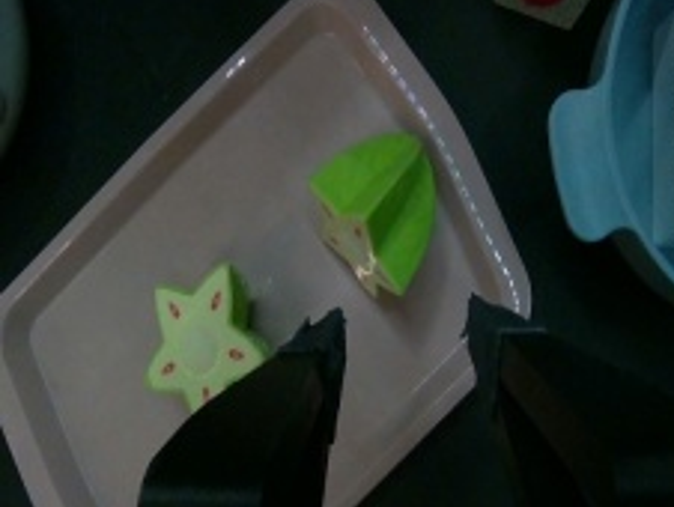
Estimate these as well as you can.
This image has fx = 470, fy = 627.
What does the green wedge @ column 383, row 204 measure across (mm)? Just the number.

47

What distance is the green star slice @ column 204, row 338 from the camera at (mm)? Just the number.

174

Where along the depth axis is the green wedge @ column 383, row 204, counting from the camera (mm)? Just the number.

168

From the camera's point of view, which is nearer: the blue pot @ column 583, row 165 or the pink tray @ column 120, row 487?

blue pot

